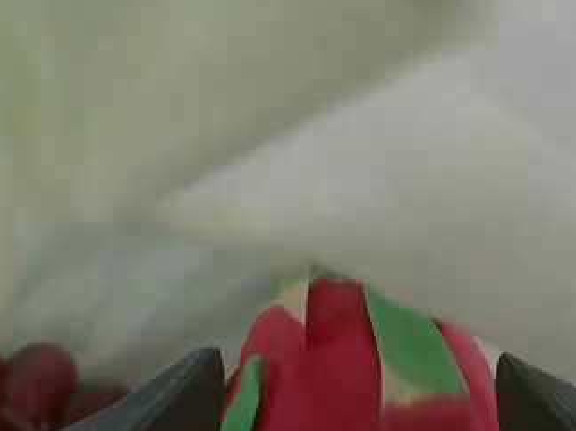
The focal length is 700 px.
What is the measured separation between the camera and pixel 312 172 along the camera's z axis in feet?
0.787

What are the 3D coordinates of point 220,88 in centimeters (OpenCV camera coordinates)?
(-2.1, -4.1, 23.6)

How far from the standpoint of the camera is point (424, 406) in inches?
6.99

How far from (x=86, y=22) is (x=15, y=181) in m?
0.054

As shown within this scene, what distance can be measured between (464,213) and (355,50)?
69mm

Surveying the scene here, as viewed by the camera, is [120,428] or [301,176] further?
[301,176]

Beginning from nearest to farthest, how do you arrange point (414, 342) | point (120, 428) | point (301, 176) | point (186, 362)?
point (120, 428), point (186, 362), point (414, 342), point (301, 176)

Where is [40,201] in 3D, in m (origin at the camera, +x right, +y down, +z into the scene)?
(-0.075, -0.004, 0.222)

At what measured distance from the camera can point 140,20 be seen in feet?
0.766

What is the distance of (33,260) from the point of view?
0.723 feet

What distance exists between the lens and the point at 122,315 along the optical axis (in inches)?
8.81

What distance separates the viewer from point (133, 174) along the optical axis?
0.750 feet

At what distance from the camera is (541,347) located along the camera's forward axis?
0.250 meters

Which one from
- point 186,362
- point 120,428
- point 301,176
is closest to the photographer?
point 120,428

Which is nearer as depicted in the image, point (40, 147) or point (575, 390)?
point (575, 390)

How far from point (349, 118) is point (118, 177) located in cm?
7.9

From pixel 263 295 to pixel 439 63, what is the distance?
0.104m

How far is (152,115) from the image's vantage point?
23.1cm

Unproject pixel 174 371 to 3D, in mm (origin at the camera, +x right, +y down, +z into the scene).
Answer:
(-21, 29, 130)

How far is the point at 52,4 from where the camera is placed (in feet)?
0.751

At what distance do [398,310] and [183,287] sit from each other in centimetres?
7.1

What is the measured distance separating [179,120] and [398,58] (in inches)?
3.11
